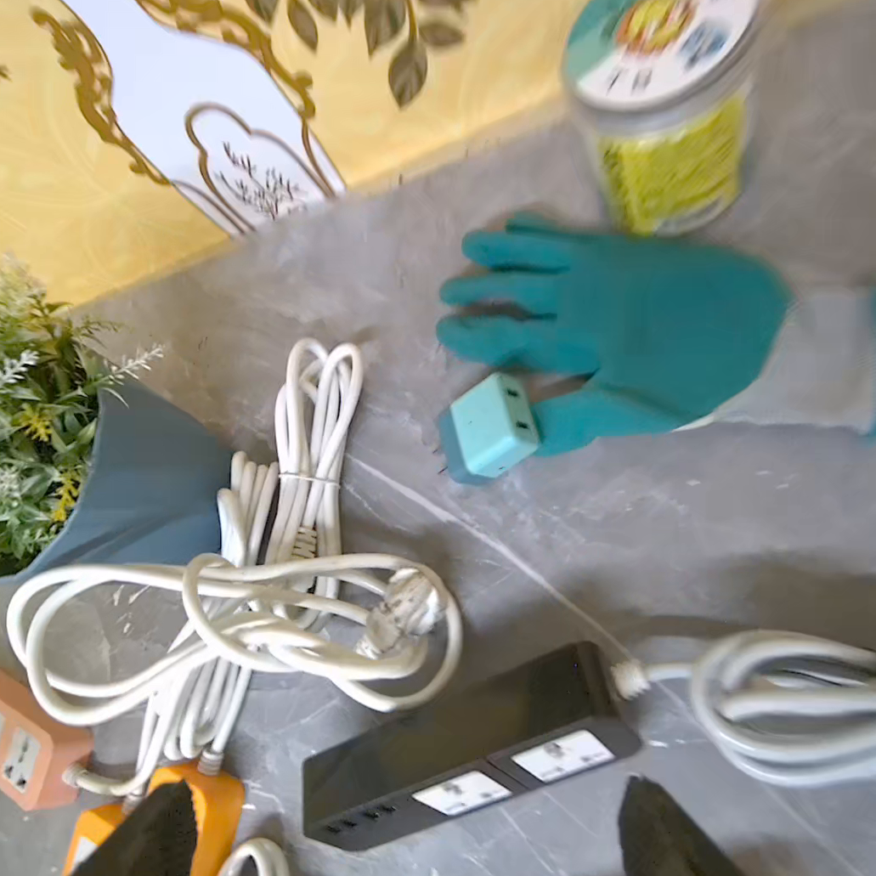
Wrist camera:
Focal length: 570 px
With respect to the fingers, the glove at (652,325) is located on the right.
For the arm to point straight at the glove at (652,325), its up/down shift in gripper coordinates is 2.8 cm up.
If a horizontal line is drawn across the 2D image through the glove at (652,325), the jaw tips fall below it.
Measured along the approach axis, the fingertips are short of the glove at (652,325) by 22.1 cm.
